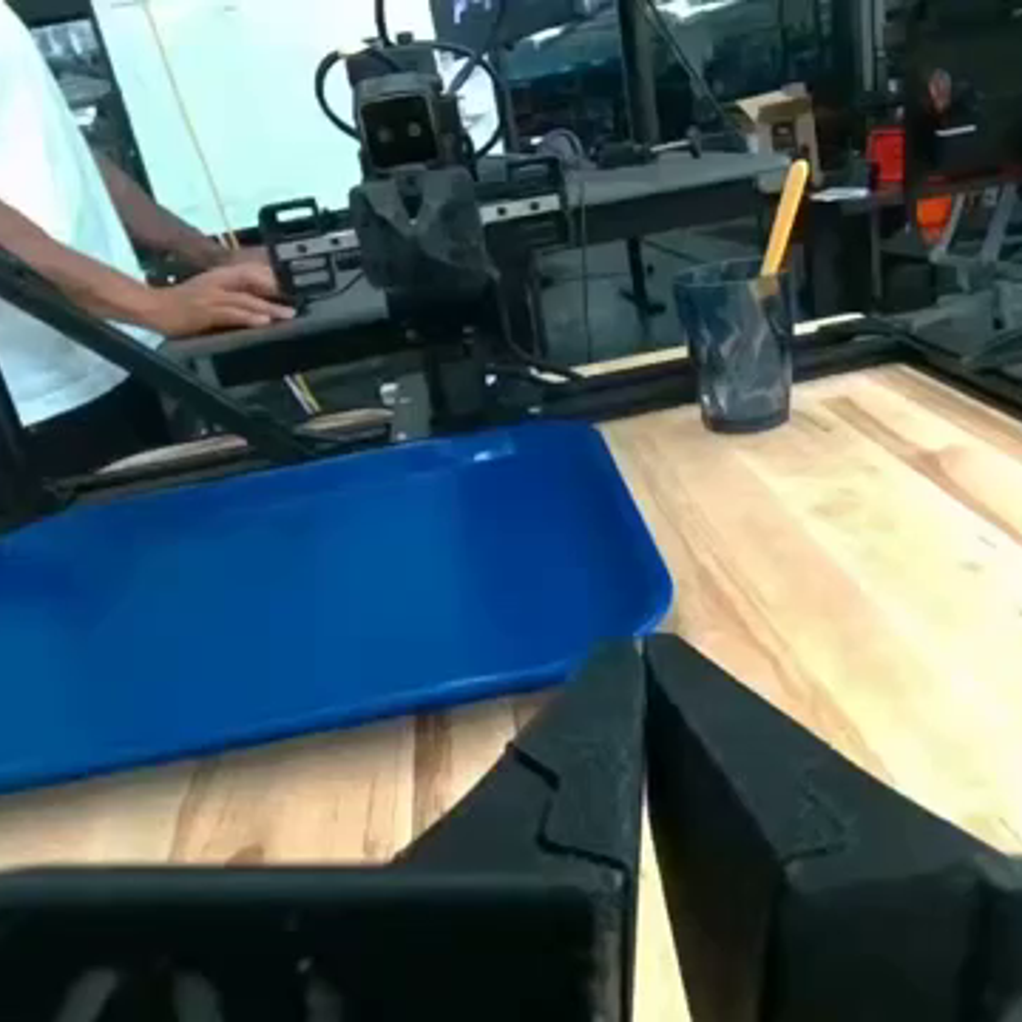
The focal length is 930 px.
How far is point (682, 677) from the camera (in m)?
0.091
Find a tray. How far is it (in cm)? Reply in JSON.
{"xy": [237, 611], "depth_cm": 53.7}
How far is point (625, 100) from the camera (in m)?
1.587
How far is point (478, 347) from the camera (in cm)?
73.9
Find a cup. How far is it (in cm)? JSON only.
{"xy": [733, 308], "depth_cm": 65.1}
